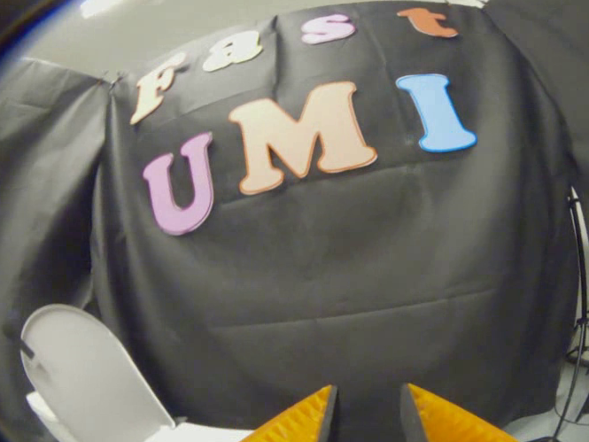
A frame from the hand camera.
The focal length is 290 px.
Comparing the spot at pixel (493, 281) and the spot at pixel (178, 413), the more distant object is the spot at pixel (178, 413).
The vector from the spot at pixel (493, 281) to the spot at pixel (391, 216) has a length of 31.8 centimetres.
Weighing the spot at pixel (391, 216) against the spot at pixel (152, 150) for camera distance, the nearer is the spot at pixel (391, 216).
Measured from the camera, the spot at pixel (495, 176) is 57.9 centimetres away.
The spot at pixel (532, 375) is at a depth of 56.4 centimetres.
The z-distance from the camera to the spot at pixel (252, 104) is 78.1 centimetres.
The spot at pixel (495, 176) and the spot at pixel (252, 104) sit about 70.8 centimetres from each other.
